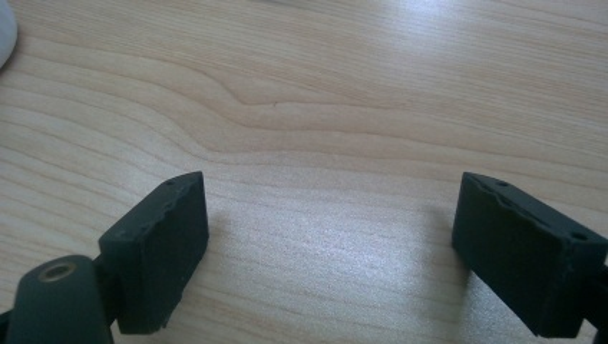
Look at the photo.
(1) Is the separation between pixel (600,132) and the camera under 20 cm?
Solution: Yep.
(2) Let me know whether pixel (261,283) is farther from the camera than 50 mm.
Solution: Yep.
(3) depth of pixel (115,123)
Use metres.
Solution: 0.126 m.
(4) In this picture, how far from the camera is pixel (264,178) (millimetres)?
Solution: 115 mm.
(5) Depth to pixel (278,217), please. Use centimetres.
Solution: 10.9 cm.
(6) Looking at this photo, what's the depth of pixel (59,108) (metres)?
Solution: 0.130 m.
